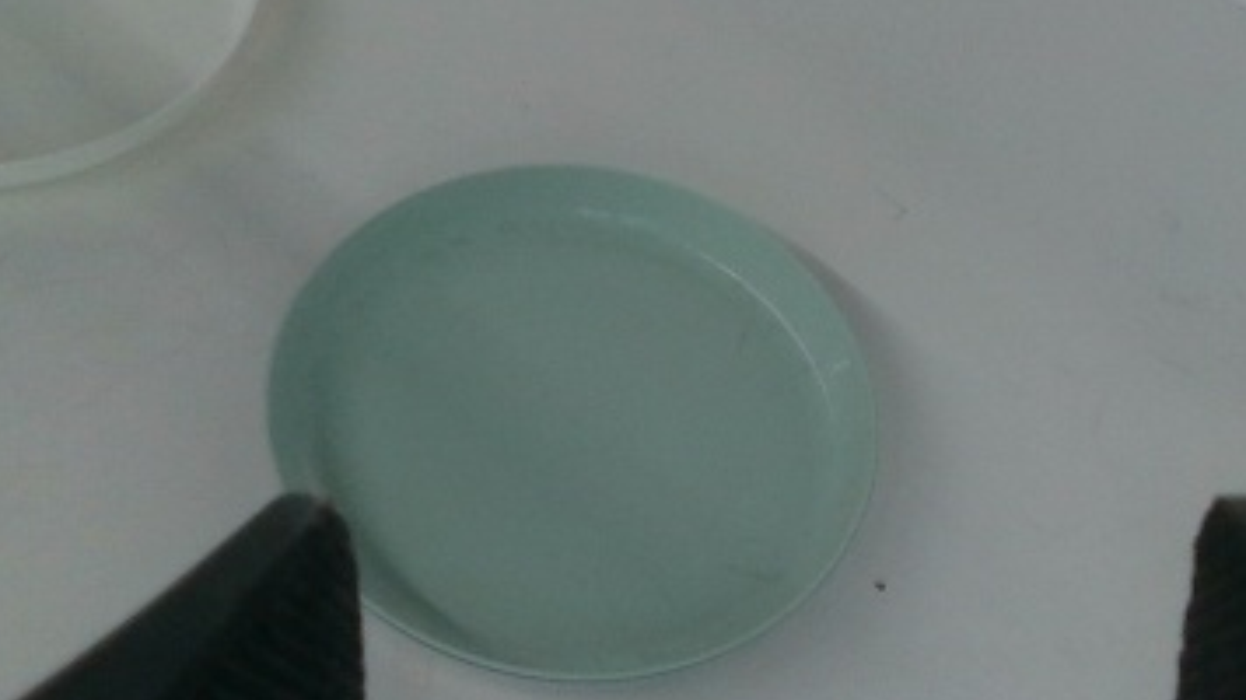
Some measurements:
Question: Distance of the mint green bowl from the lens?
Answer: 49.9 centimetres

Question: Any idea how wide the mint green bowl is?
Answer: 18.5 centimetres

